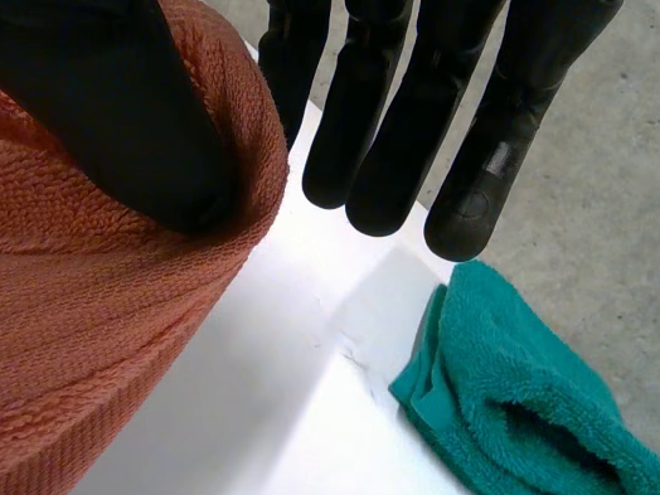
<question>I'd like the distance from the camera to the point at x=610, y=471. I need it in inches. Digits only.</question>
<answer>9.8</answer>
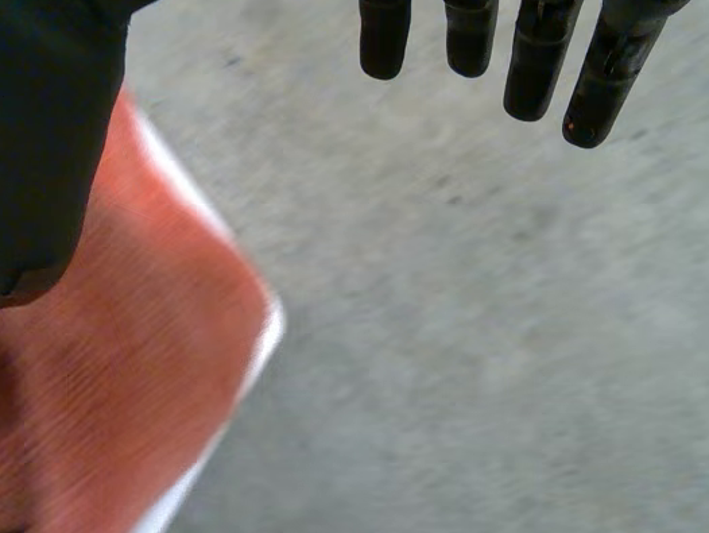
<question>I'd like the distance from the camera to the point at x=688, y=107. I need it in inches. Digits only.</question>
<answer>18.7</answer>
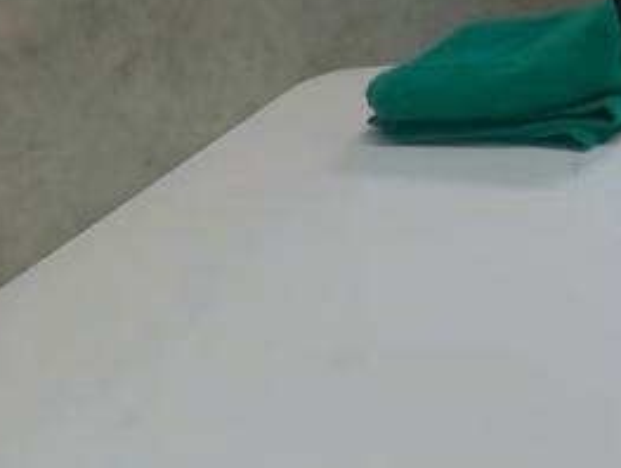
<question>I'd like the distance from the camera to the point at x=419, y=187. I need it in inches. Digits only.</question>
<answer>25.3</answer>
